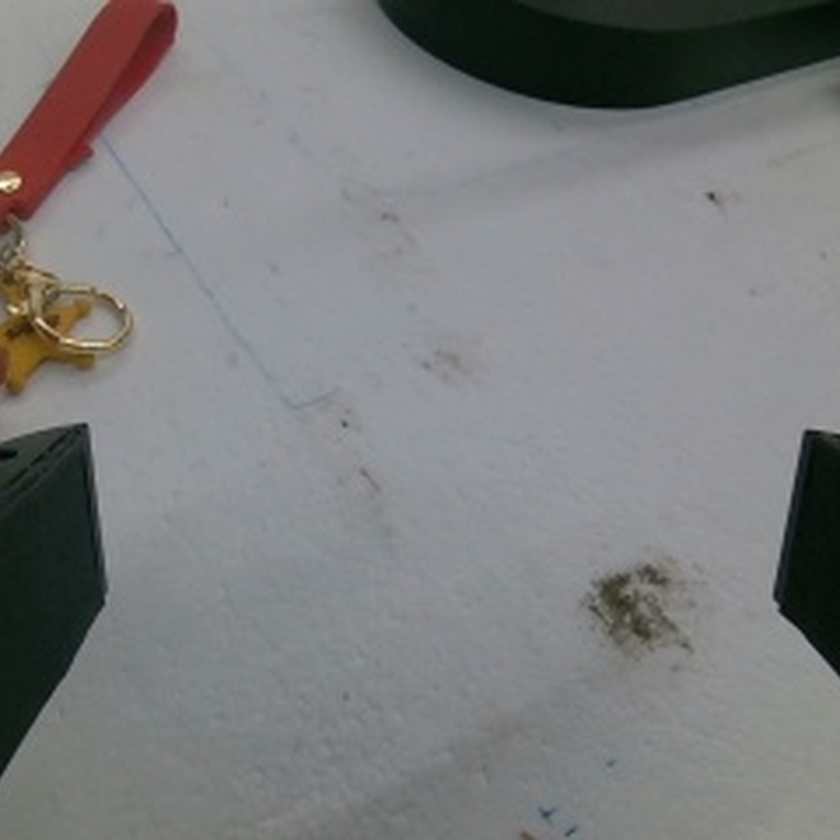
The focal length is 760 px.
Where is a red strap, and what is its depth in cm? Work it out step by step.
Location: (75, 110)
Edge pixels: (44, 92), (96, 133)
Apparent span = sqrt((96 - 44)^2 + (133 - 92)^2) = 66 px
Physical span ≈ 1.9 cm
Depth = focal length * physical span / apparent span = 760 * 1.9 / 66 = 21.9 cm
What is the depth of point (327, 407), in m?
0.184
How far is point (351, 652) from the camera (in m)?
0.151
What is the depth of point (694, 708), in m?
0.154
